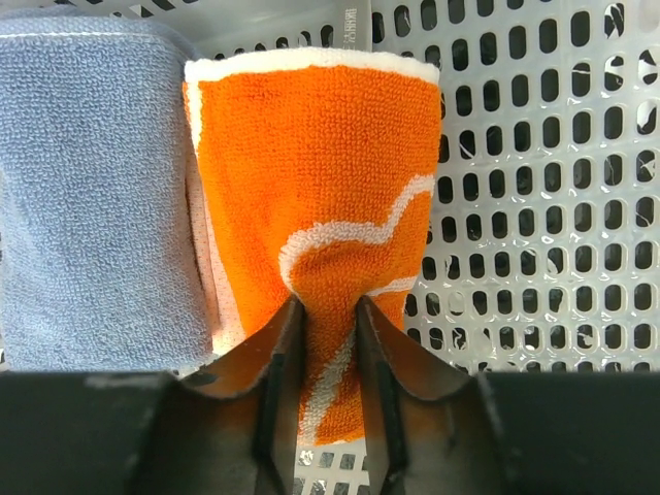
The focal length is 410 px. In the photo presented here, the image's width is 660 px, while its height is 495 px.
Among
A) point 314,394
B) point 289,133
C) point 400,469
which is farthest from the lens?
point 314,394

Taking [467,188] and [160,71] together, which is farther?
[467,188]

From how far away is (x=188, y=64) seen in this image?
0.416 feet

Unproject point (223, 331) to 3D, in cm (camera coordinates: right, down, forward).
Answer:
(-4.6, 3.3, 16.8)

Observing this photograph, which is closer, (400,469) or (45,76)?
(400,469)

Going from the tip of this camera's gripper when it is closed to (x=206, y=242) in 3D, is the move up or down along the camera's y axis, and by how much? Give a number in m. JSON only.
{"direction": "up", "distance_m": 0.023}

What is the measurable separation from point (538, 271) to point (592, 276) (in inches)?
0.74

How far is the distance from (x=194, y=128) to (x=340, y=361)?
0.090 m

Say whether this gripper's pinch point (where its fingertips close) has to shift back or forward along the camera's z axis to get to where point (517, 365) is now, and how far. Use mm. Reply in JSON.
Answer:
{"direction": "forward", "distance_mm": 20}

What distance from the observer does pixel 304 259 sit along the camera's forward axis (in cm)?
12.4

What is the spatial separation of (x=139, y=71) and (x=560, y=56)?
141 millimetres

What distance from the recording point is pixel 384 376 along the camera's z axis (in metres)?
0.079

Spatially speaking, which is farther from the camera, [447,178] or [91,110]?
[447,178]

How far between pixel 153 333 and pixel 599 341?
0.174 meters

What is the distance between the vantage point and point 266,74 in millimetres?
115

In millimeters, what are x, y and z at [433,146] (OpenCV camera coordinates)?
(33, -35, 133)

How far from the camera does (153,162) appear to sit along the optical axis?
13.4cm

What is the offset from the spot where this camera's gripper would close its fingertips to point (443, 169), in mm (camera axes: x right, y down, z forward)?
(45, -52, 9)

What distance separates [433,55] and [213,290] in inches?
4.88

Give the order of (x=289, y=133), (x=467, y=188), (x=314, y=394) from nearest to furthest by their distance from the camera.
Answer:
(x=289, y=133) < (x=314, y=394) < (x=467, y=188)

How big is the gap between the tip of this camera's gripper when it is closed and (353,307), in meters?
0.020

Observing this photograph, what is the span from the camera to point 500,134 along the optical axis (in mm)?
150

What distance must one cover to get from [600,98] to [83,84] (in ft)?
0.563

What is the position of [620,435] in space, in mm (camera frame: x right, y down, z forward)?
(22, 14, 31)

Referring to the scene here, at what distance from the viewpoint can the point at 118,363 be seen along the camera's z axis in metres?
0.153

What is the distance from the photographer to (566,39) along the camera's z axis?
5.35 inches

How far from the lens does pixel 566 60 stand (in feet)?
0.451
